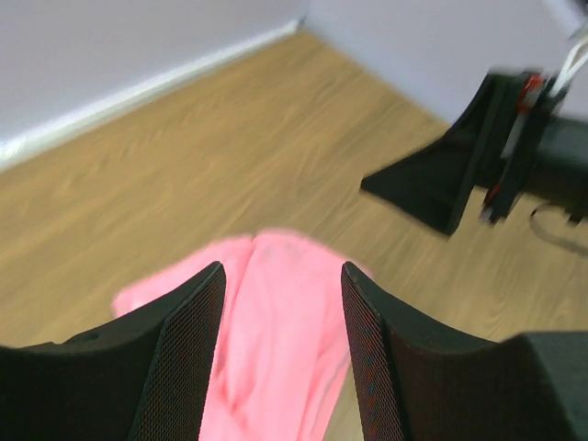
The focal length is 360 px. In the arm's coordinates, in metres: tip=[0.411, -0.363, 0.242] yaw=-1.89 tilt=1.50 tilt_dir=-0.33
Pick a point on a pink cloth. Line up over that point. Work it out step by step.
Pink cloth: pixel (280, 365)
Spot straight below the gripper: (244, 381)
Gap right in the picture ≈ 0.032 m
Gap up in the picture ≈ 0.016 m
Picture right, in the arm's axes = (cos(yaw), sin(yaw)) = (cos(-1.89), sin(-1.89)) = (-0.314, -0.949)
Picture up, in the arm's axes = (-sin(yaw), cos(yaw)) = (0.949, -0.314)
Move = gap right × picture right + gap up × picture up = 0.032 × (-0.314, -0.949) + 0.016 × (0.949, -0.314) = (0.005, -0.035) m
Target = tip + move = (0.411, -0.363) + (0.005, -0.035) = (0.416, -0.398) m
Distance to move = √(0.005² + (-0.035)²) = 0.035 m
Lined up to begin with (within 0.02 m)? 0.035 ≥ 0.02, so no
